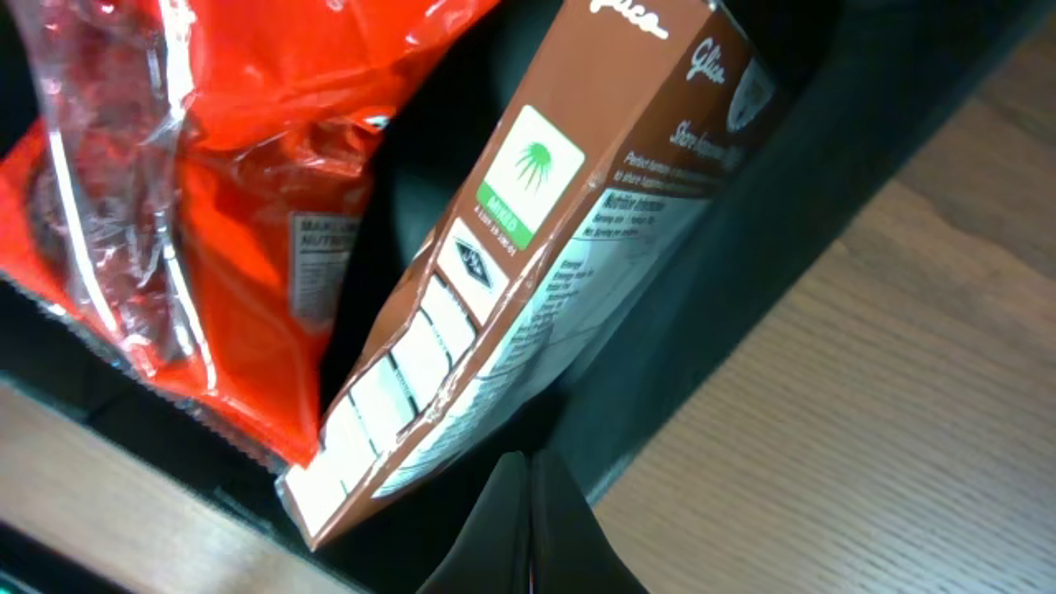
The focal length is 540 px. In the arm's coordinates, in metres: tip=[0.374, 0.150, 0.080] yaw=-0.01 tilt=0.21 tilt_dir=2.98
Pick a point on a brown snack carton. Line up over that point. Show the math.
Brown snack carton: at (647, 106)
Where the gripper would land: (560, 362)
Gap right in the image ≈ 0.015 m
Gap up in the image ≈ 0.064 m
Image right, in the arm's axes = (cos(yaw), sin(yaw)) = (cos(-0.01), sin(-0.01)) = (1.000, -0.010)
Image up, in the arm's axes = (-sin(yaw), cos(yaw)) = (0.010, 1.000)
Move = gap right * image right + gap up * image up = 0.015 * (1.000, -0.010) + 0.064 * (0.010, 1.000) = (0.016, 0.064) m
New position = tip + move = (0.374, 0.150) + (0.016, 0.064) = (0.390, 0.214) m
Distance to move = sqrt(0.016^2 + 0.064^2) = 0.066 m
Lined up already (within 0.02 m)? 0.066 >= 0.02, so no
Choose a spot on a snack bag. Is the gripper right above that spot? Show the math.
Snack bag: at (185, 179)
Where the gripper would land: (560, 362)
Gap right in the image ≈ -0.075 m
Gap up in the image ≈ 0.048 m
Image right, in the arm's axes = (cos(yaw), sin(yaw)) = (cos(-0.01), sin(-0.01)) = (1.000, -0.010)
Image up, in the arm's axes = (-sin(yaw), cos(yaw)) = (0.010, 1.000)
Move = gap right * image right + gap up * image up = -0.075 * (1.000, -0.010) + 0.048 * (0.010, 1.000) = (-0.075, 0.049) m
New position = tip + move = (0.374, 0.150) + (-0.075, 0.049) = (0.299, 0.199) m
Distance to move = sqrt((-0.075)^2 + 0.049^2) = 0.090 m
Lined up (within 0.02 m)? 0.090 >= 0.02, so no
